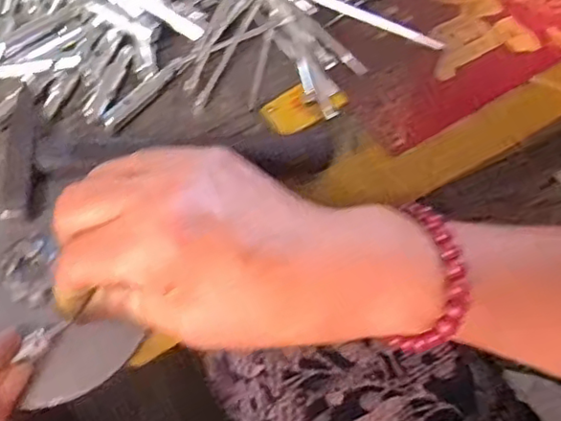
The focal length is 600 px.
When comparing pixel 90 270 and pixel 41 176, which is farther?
pixel 41 176

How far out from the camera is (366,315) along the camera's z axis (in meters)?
0.256

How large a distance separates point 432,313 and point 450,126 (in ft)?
0.476

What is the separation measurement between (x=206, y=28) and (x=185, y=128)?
0.216ft

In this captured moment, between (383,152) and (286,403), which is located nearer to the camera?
(383,152)

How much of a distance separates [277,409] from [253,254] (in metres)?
0.248

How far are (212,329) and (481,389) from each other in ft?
0.917

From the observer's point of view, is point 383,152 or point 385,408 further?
point 385,408

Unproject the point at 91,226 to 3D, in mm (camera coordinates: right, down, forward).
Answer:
(-80, 7, 243)

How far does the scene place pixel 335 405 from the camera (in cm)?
44.1

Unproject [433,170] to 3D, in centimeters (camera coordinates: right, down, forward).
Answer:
(8.0, -2.3, 36.3)

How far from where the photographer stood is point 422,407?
0.449m

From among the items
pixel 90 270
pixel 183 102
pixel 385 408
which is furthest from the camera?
pixel 385 408

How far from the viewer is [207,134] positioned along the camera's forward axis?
344 mm

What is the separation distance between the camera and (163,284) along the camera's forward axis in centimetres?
23.6

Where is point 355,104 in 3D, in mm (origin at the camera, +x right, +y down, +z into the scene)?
(40, -62, 365)

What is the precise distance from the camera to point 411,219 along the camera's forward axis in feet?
0.935

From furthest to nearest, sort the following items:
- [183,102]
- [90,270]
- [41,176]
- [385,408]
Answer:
[385,408] → [183,102] → [41,176] → [90,270]

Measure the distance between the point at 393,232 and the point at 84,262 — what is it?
0.430 feet

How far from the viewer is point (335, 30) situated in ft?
1.259

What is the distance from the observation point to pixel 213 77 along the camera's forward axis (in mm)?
353

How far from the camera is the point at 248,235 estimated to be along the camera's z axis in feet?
0.793

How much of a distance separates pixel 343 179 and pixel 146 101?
11.9 centimetres
